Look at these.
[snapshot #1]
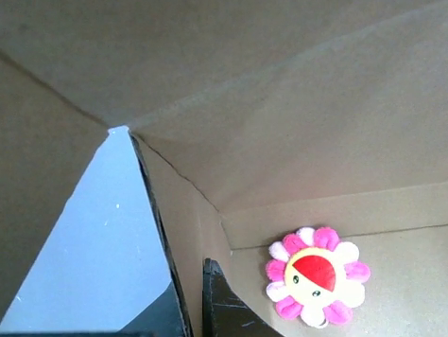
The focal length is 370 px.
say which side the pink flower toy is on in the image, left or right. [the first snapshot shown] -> right
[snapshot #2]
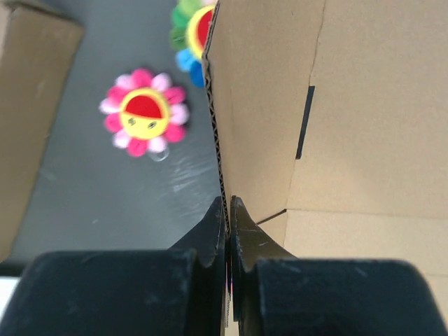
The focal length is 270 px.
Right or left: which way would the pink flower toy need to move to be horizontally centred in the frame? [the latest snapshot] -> right
